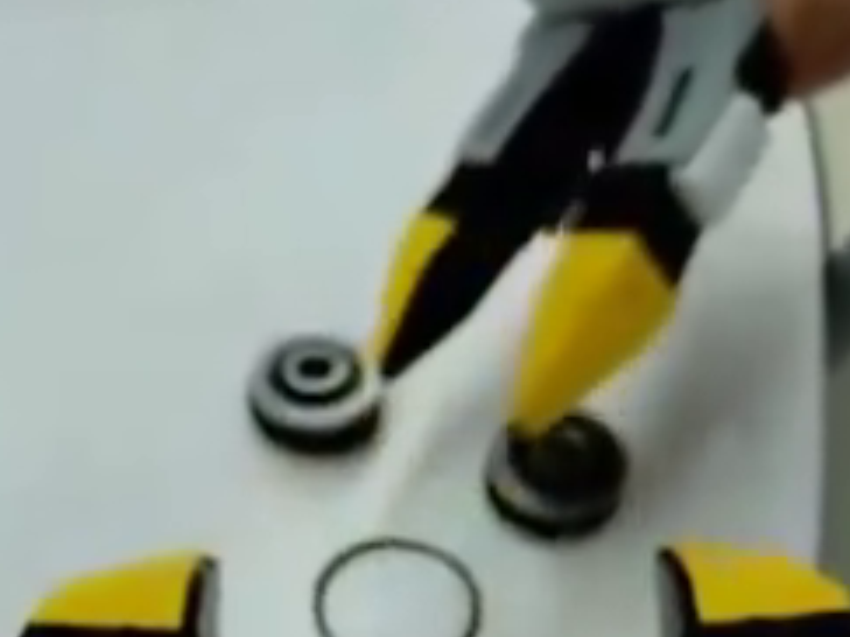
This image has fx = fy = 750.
[request] Width of the wheel at (313, 393) please. Report lengths in mm.
[reply] 40mm
[request] Find the depth of the wheel at (313, 393). Report lengths in mm.
[reply] 219mm
